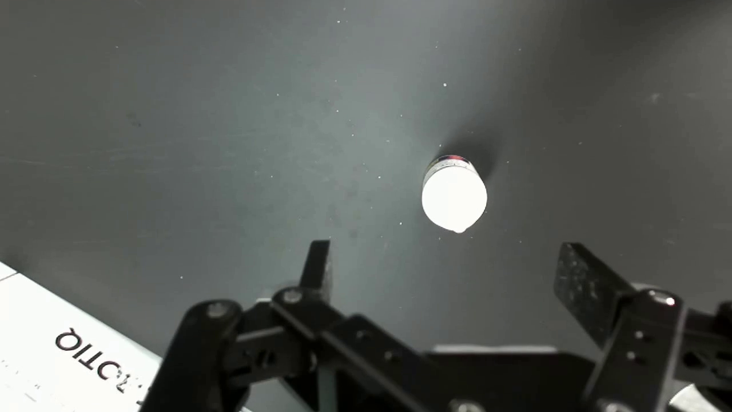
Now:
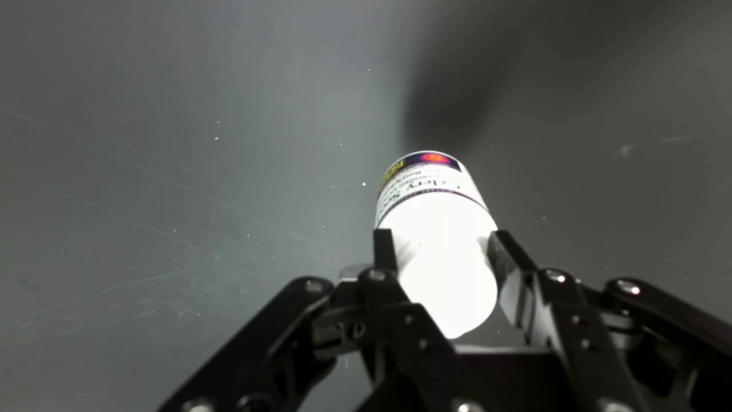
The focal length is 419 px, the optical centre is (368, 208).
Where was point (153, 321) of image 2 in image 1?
[229, 175]
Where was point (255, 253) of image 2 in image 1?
[338, 128]
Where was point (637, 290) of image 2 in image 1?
on the gripper
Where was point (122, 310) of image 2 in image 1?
[206, 160]
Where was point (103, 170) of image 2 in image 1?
[236, 30]
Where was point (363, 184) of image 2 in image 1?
[444, 85]
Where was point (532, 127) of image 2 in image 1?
[588, 63]
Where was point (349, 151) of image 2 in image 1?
[441, 54]
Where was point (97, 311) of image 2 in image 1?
[184, 156]
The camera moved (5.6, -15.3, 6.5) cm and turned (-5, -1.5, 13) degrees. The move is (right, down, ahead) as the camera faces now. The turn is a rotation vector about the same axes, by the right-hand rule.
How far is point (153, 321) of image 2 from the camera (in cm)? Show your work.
Match in image 1: (229, 175)
Lens distortion: small
Without the rotation = (229, 175) rotated by (5, 1.5, -13) degrees = (232, 170)
Disparity in y = 170 - 321 = -151 px
Pixels from centre = 170 - 208 = -38 px
Depth = (focal length × move down - pixels from centre × move ahead) / disparity = (419 × (-15.3) - (-38) × 6.5) / (-151) = (-6410.7 - (-247)) / (-151) = -6163.7 / (-151) = 40.8 cm
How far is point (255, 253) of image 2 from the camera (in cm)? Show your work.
Match in image 1: (338, 128)
Lens distortion: small
Without the rotation = (338, 128) rotated by (5, 1.5, -13) degrees = (327, 98)
Disparity in y = 98 - 253 = -155 px
Pixels from centre = 98 - 208 = -110 px
Depth = (focal length × move down - pixels from centre × move ahead) / disparity = (419 × (-15.3) - (-110) × 6.5) / (-155) = (-6410.7 - (-715)) / (-155) = -5695.7 / (-155) = 36.7 cm
